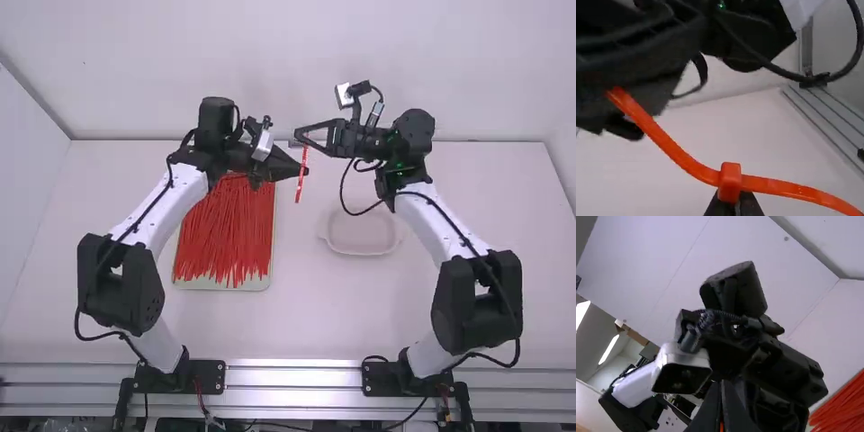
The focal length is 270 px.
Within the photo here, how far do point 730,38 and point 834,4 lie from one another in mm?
805

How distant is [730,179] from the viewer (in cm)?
7.2

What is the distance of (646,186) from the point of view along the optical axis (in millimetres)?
611

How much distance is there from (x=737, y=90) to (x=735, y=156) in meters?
0.35

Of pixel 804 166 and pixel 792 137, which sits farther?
pixel 792 137

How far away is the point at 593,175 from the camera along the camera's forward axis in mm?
676

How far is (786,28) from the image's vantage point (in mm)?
223

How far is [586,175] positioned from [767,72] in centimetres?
62.3

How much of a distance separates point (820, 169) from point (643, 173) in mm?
400

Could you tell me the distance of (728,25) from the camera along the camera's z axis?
190 mm

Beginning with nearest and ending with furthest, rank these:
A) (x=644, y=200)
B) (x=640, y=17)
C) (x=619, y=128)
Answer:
(x=640, y=17) < (x=619, y=128) < (x=644, y=200)

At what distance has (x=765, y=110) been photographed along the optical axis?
82.1 centimetres

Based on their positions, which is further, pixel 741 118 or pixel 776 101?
pixel 776 101

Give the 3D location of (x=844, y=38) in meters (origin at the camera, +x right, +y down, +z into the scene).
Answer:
(0.430, -0.240, 0.915)

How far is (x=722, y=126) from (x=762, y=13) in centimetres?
58.2

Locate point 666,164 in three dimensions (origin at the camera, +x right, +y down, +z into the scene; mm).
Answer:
(-128, 135, 667)

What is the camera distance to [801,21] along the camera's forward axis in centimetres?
22.6

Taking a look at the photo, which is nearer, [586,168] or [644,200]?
[644,200]

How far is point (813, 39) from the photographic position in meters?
0.90

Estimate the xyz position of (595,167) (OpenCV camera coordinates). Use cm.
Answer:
(-31.0, 14.8, 70.0)

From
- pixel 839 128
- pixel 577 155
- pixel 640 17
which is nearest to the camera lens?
pixel 640 17

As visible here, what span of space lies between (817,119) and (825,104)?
2.85 inches

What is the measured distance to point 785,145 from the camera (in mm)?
660
